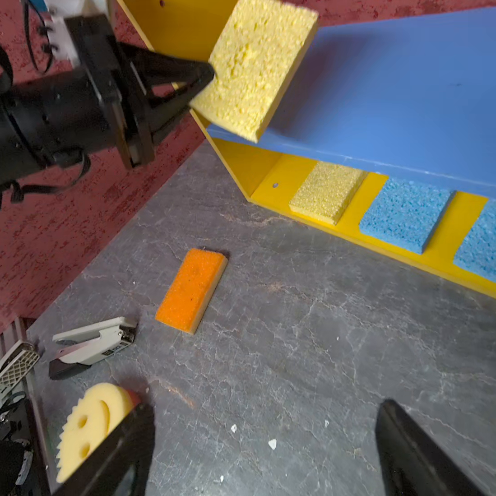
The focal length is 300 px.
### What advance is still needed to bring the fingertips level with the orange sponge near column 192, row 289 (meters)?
0.306m

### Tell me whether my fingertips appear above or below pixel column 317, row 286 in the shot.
below

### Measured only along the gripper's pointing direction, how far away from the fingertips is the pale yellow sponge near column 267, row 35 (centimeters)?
25.0cm

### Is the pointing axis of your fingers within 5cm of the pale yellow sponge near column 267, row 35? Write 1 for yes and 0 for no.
0

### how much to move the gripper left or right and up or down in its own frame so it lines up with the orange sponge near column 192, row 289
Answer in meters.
0.101m left, 0.157m down

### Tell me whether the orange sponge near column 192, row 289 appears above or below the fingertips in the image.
above

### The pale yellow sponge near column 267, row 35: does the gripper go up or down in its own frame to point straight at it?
up

